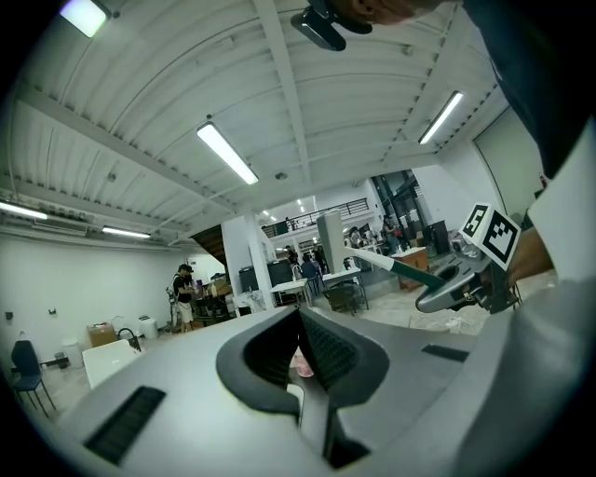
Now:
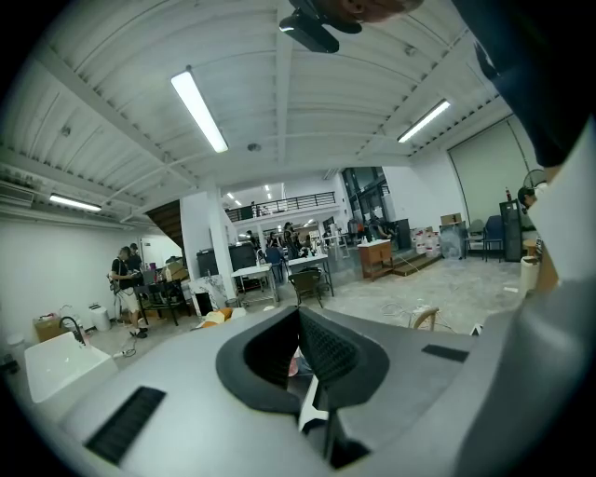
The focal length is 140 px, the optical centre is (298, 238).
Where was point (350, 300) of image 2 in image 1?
[384, 313]
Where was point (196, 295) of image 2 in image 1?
[239, 309]
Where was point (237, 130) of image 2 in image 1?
[264, 162]
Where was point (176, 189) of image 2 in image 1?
[217, 216]
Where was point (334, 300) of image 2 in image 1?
[369, 313]
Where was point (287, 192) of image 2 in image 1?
[319, 204]
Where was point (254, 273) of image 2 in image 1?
[291, 288]
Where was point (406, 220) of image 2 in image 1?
[443, 222]
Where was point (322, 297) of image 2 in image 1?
[357, 310]
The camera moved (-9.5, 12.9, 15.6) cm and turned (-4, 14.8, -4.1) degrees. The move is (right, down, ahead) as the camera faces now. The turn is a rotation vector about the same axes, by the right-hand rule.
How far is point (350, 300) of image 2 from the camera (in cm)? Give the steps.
In image 1: (384, 313)
Lens distortion: too large to triangulate
Depth ~ 228.3 cm
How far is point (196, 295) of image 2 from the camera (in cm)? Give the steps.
In image 1: (239, 309)
Lens distortion: too large to triangulate
Depth ~ 215.4 cm
